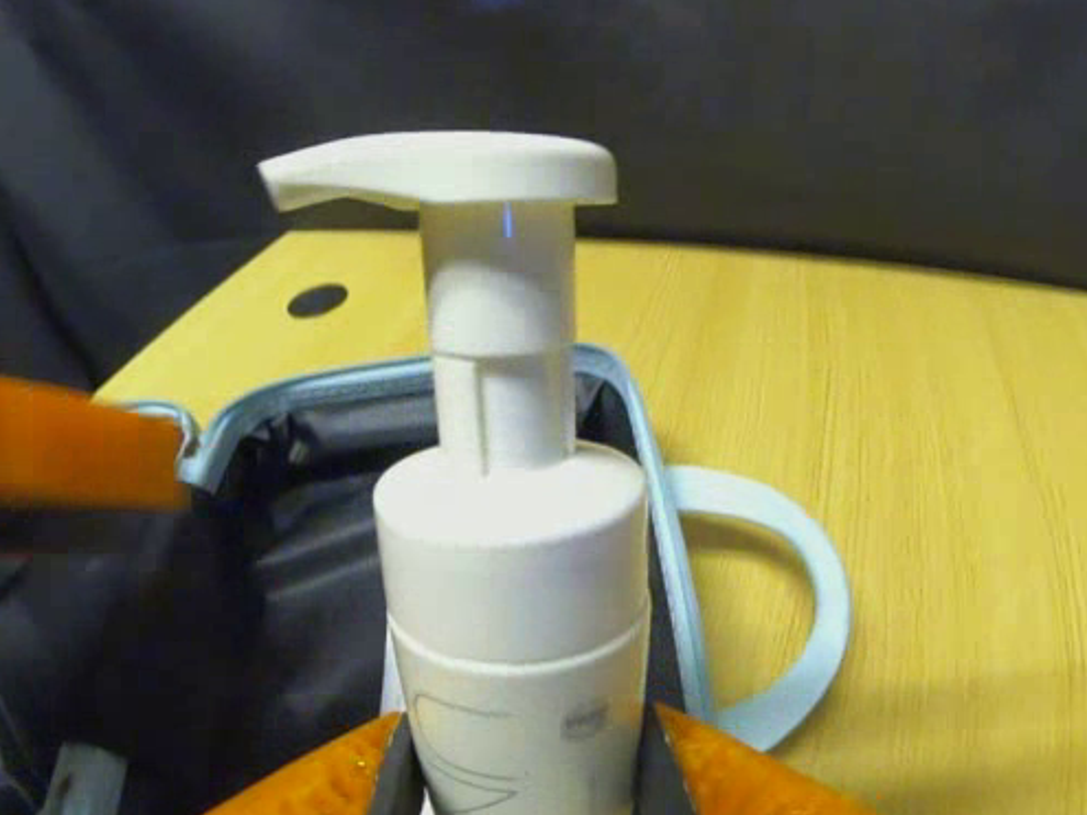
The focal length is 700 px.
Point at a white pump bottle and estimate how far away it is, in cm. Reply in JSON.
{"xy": [514, 594], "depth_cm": 9.5}
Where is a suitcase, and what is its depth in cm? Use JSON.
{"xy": [350, 389], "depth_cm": 39.2}
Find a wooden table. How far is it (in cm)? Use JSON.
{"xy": [1052, 530], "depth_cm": 31.0}
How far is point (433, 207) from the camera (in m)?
0.091
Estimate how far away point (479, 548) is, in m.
0.093
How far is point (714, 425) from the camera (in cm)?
42.6
